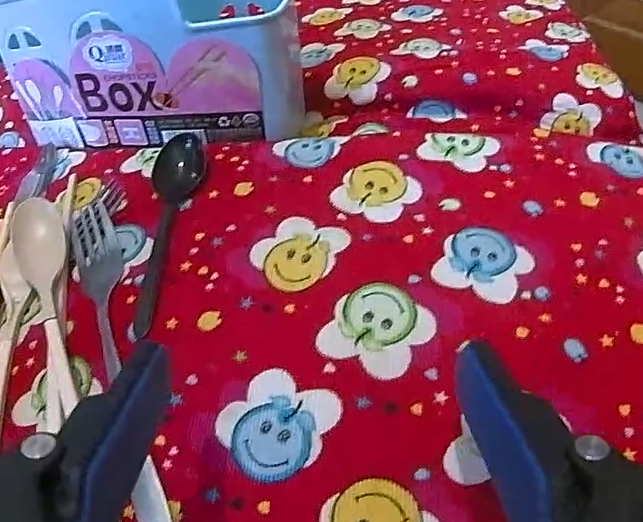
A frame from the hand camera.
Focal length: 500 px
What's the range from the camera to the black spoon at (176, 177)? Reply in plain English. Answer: Measured from the camera, the black spoon at (176, 177) is 23.5 centimeters away.
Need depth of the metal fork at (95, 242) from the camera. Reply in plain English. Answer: The distance between the lens and the metal fork at (95, 242) is 21.9 centimeters.
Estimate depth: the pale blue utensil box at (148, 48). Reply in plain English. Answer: As far as I can tell, the pale blue utensil box at (148, 48) is 22.7 centimeters from the camera.
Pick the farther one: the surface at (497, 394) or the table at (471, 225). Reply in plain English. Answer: Of the surface at (497, 394) and the table at (471, 225), the one with the larger depth is the table at (471, 225).
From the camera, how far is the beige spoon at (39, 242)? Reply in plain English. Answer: From the lens, the beige spoon at (39, 242) is about 21.3 centimeters away.
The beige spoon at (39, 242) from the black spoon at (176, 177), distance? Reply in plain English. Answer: The distance of the beige spoon at (39, 242) from the black spoon at (176, 177) is about 7.7 centimeters.
